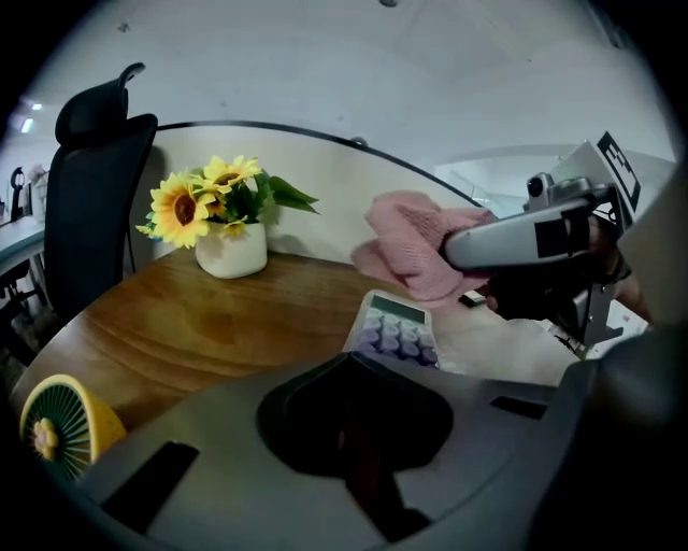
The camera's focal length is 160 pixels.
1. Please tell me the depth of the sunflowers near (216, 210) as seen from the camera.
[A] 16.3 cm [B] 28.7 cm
A
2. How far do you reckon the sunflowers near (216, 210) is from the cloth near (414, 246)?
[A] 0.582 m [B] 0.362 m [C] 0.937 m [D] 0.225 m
D
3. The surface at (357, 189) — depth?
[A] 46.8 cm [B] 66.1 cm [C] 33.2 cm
C
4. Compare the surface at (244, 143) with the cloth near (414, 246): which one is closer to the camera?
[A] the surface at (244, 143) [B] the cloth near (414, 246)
B
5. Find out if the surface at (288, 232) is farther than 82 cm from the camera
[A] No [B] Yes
A
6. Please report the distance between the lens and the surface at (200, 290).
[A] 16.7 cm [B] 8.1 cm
A
